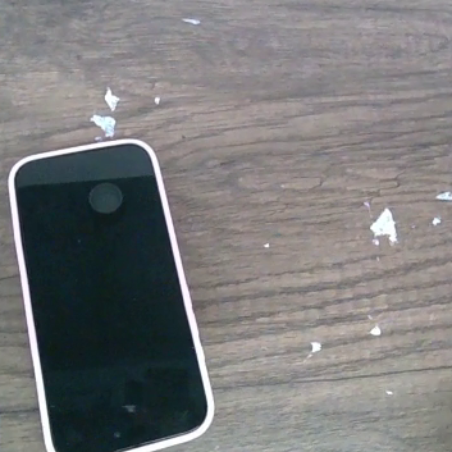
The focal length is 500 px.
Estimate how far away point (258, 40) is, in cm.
30.6
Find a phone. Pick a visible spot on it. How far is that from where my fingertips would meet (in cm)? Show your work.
Where the fingertips would meet: pixel (227, 409), depth ~ 9.5 cm
Phone: pixel (121, 373), depth ~ 22.7 cm
Forward = object depth - fingertip depth = 22.7 - 9.5 = 13.2 cm
Right of the fingertips ~ -4.7 cm
Down from the fingertips ~ 3.2 cm
Total distance = sqrt(forward**2 + right**2 + down**2) = sqrt(13.2**2 + (-4.7)**2 + 3.2**2) = 14.4 cm
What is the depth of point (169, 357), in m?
0.23
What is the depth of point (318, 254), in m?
0.27
